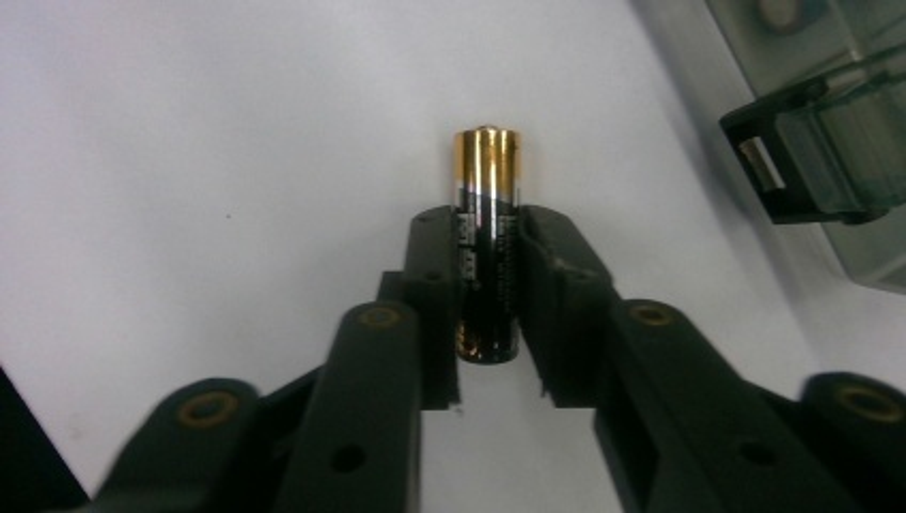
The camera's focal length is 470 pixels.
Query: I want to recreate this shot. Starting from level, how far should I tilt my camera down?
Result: 84 deg.
